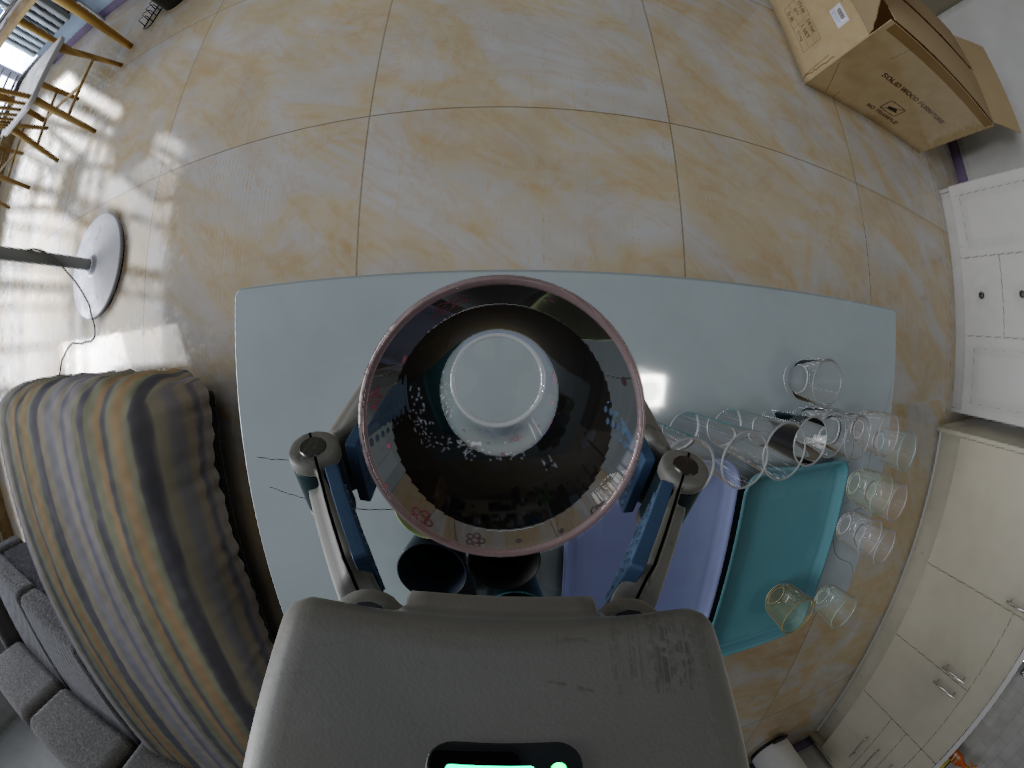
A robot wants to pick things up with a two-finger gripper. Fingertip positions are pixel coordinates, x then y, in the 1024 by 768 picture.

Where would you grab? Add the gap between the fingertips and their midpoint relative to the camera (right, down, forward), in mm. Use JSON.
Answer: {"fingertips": [[766, 619], [800, 583]], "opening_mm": 79, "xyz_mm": [430, 345, 437]}

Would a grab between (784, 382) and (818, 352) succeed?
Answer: Yes

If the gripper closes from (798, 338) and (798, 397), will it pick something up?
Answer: No

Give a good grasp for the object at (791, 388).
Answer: [[800, 409], [803, 351]]

